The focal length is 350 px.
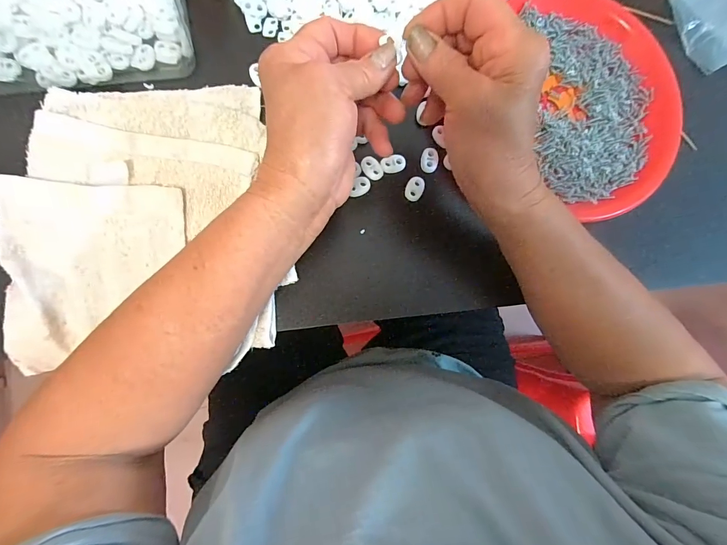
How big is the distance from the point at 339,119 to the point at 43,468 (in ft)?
0.840

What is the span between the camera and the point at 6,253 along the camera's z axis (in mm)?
245

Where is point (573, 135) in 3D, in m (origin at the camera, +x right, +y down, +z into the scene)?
(0.198, -0.129, 0.329)

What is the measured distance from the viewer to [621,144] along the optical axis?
335mm

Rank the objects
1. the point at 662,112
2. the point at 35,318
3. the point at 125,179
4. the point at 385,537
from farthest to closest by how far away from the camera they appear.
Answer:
the point at 662,112 → the point at 125,179 → the point at 35,318 → the point at 385,537

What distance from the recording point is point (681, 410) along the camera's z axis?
233mm

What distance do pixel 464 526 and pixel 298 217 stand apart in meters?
0.196

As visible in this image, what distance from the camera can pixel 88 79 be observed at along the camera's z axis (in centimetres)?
28.2

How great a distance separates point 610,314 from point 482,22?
212 mm

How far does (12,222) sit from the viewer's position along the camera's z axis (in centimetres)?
25.2

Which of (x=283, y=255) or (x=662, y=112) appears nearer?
(x=283, y=255)

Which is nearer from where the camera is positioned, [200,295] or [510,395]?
[200,295]

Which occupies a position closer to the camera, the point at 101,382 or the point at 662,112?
the point at 101,382

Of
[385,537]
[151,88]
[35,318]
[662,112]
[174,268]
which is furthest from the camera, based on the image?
[662,112]

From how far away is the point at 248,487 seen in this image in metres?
0.203

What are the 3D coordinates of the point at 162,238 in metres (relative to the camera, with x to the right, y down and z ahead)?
(-0.153, -0.026, 0.264)

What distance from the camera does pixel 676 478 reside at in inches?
8.01

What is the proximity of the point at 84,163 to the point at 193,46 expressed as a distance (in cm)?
13.8

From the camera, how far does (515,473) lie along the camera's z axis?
0.213m

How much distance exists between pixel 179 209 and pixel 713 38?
0.551m

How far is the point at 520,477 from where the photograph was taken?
211 millimetres

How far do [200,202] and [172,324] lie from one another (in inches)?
4.41

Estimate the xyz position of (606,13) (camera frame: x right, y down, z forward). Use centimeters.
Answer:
(23.8, -25.3, 34.0)
